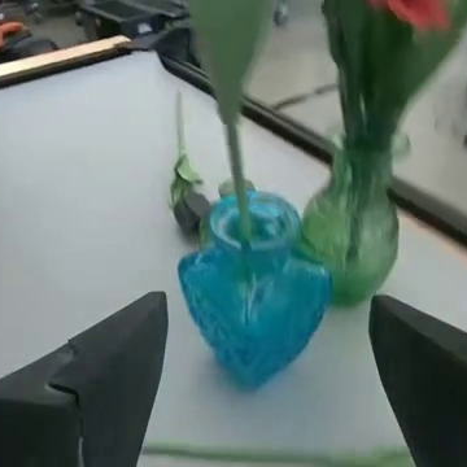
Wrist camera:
Before I do anything, I need to know how wide the blue vase is. Reply in plain English. -> 3.0 inches, roughly.
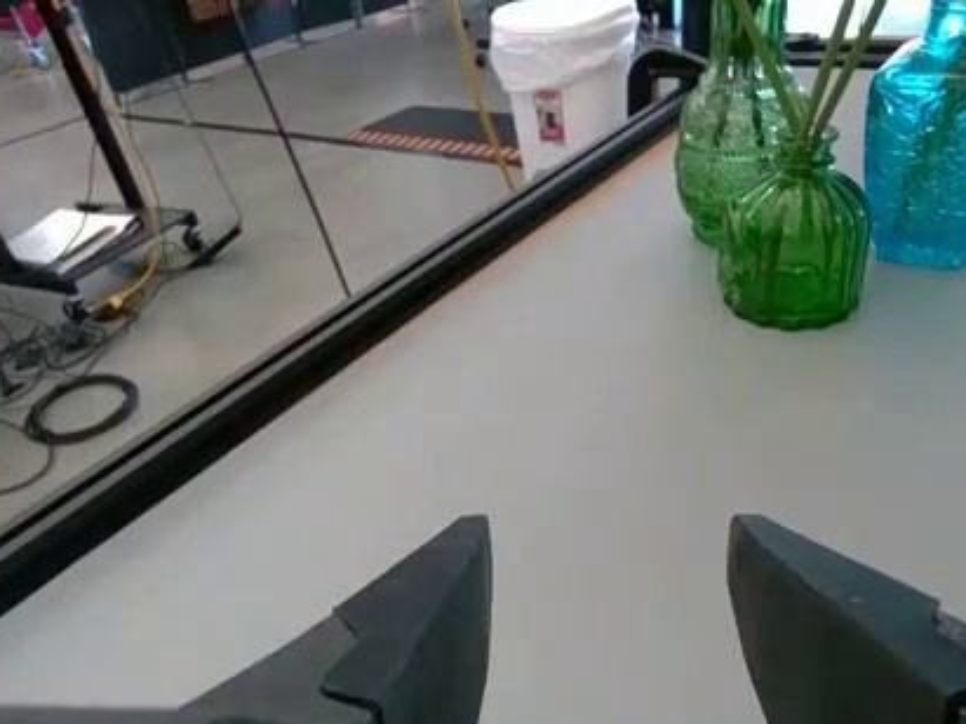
Before I do anything, I need to know how wide the green vase at [795, 247] is. Reply in plain English. -> 2.5 inches, roughly.
